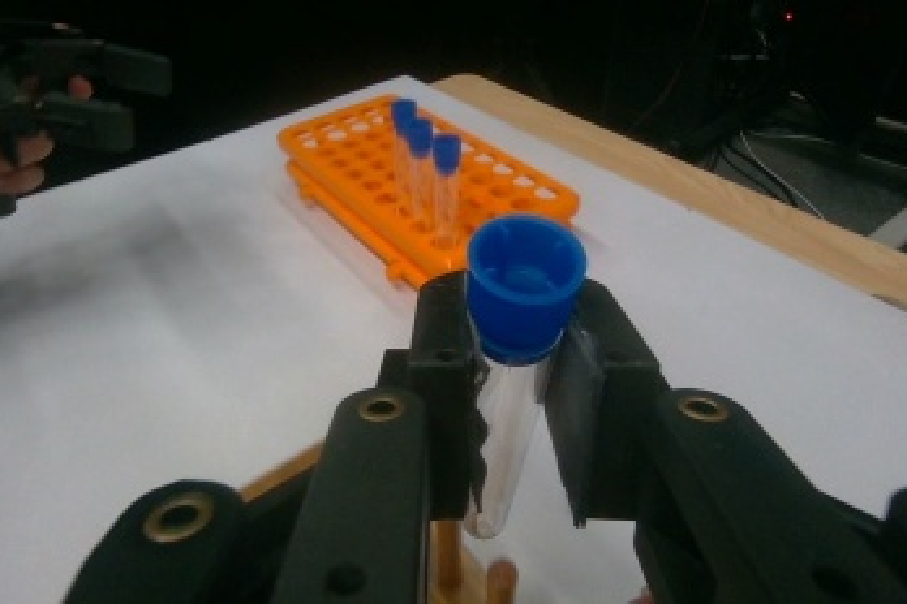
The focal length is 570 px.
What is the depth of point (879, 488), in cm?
27.1
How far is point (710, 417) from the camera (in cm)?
6.8
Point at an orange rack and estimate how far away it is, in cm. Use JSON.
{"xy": [337, 144], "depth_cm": 46.2}
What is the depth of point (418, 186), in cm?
34.7
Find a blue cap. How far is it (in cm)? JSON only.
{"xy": [512, 305], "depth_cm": 7.2}
